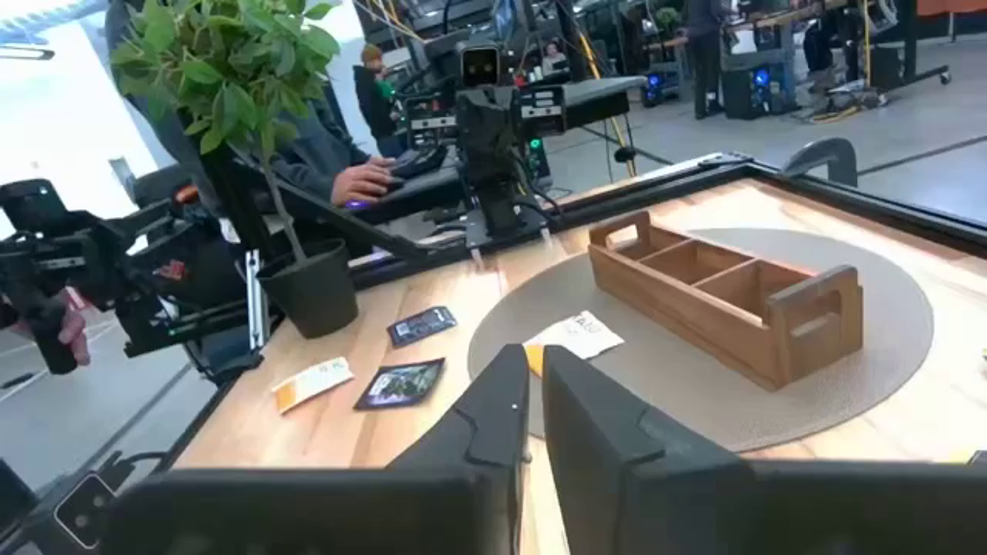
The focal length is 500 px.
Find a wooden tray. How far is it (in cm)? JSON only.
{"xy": [768, 315], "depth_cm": 31.2}
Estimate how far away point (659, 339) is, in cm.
42.1
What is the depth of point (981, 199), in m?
2.122
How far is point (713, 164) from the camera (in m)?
0.786
